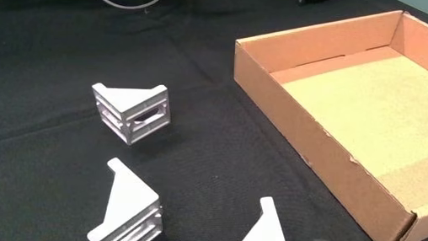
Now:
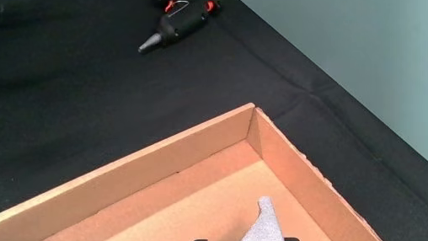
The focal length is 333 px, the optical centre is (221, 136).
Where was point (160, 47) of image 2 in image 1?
[312, 2]
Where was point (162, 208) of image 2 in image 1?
[337, 71]
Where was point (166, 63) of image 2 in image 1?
[318, 10]
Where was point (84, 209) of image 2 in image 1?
[290, 59]
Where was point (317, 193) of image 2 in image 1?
out of view
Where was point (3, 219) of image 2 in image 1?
[259, 38]
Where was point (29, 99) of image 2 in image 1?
[232, 20]
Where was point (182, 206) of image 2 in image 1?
[351, 71]
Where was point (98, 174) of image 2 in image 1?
[306, 29]
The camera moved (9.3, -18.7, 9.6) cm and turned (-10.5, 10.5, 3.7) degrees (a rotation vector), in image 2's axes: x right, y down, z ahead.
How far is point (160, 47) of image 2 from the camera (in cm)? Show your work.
Same point in image 1: (312, 2)
Lens distortion: small
With the camera's turn undone = (312, 2) rotated by (10.5, -10.5, -3.7) degrees = (243, -74)
Parallax in y = -74 − 47 = -121 px
Pixels from centre = -74 − 136 = -210 px
Depth = (focal length × move down − pixels from centre × move ahead) ÷ parallax = (333 × (-18.7) − (-210) × 9.6) ÷ (-121) = (-6227.1 − (-2016)) ÷ (-121) = -4211.1 ÷ (-121) = 34.8 cm
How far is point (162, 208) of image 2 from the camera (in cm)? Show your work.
Same point in image 1: (337, 71)
Lens distortion: small
With the camera's turn undone = (337, 71) rotated by (10.5, -10.5, -3.7) degrees = (270, 3)
Parallax in y = 3 − 208 = -205 px
Pixels from centre = 3 − 136 = -133 px
Depth = (focal length × move down − pixels from centre × move ahead) ÷ parallax = (333 × (-18.7) − (-133) × 9.6) ÷ (-205) = (-6227.1 − (-1276.8)) ÷ (-205) = -4950.3 ÷ (-205) = 24.1 cm
